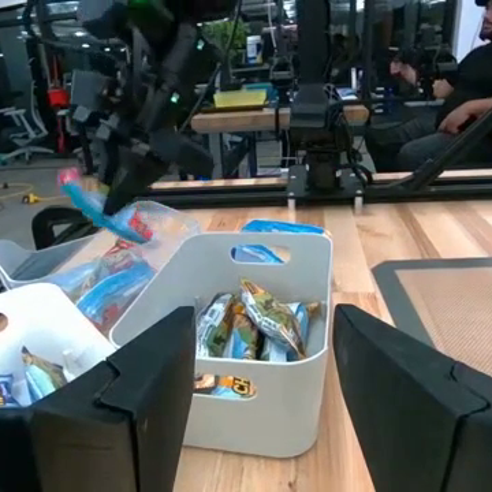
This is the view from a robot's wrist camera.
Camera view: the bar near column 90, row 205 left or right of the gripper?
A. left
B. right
A
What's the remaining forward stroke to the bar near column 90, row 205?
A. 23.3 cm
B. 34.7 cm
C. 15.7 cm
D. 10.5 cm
B
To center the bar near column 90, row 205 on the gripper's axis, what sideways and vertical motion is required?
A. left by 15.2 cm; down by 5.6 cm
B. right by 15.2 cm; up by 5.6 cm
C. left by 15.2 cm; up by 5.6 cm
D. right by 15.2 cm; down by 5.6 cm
A
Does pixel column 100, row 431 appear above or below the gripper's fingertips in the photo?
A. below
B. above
A
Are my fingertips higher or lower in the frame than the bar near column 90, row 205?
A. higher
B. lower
B
